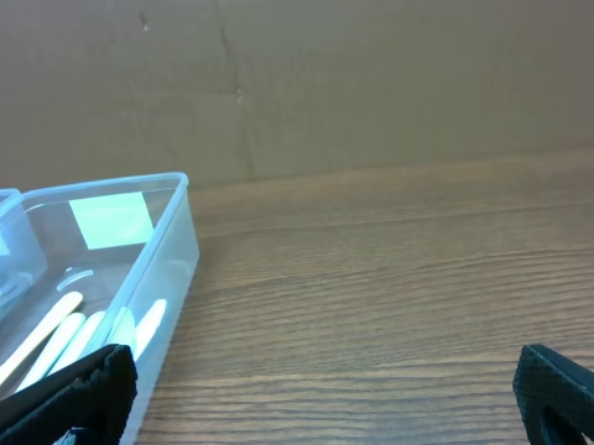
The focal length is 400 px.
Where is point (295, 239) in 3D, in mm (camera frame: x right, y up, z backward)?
(-1, -20, -473)

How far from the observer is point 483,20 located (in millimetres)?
510

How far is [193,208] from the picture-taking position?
0.583m

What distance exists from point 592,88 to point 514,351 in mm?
462

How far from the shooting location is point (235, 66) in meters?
0.554

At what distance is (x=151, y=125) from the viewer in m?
0.602

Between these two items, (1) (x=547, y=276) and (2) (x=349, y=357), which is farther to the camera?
(1) (x=547, y=276)

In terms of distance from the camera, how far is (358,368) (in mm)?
301

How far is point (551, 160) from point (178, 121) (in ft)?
1.780

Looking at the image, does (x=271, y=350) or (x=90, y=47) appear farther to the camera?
(x=90, y=47)

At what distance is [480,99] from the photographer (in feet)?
1.838

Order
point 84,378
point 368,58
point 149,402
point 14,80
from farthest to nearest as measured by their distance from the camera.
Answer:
point 14,80
point 368,58
point 149,402
point 84,378

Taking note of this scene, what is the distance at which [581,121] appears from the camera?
1.861ft

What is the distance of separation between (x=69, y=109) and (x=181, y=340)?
16.64 inches

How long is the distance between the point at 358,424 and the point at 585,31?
0.575 m

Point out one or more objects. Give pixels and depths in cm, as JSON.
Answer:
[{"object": "knife container", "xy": [163, 278], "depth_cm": 34.7}, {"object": "cardboard wall", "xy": [422, 74], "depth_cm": 54.7}]

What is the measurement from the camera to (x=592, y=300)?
0.319 metres

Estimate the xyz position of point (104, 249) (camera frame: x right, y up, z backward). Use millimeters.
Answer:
(-220, -31, -473)
